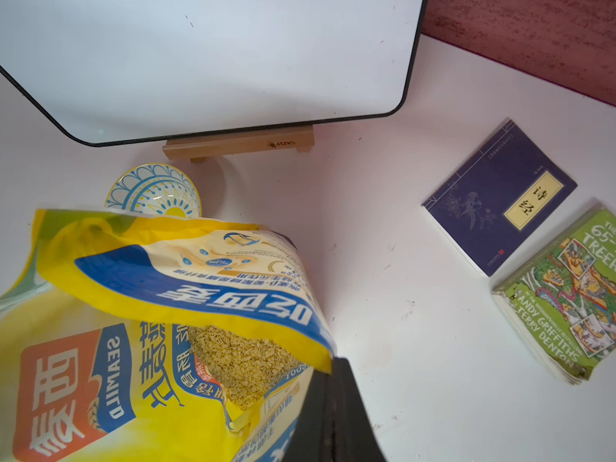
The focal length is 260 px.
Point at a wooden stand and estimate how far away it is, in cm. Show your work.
Pixel: (199, 148)
Edge pixels: (164, 153), (314, 138)
Size in pixels = √((314 - 164)² + (153 - 138)²) = 151 px
Actual size ≈ 18.9 cm
Depth = focal length · actual size / size in pixels = 260 · 18.9 / 151 = 32.5 cm
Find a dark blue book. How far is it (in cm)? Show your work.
Pixel: (507, 188)
Edge pixels: (453, 242), (543, 153)
Size in pixels = √((543 - 453)² + (242 - 153)²) = 127 px
Actual size ≈ 18.6 cm
Depth = focal length · actual size / size in pixels = 260 · 18.6 / 127 = 38.1 cm
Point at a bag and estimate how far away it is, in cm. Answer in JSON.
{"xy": [88, 382], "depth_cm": 15.8}
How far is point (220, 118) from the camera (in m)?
0.319
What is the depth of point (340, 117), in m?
0.338
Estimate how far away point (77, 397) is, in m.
0.153
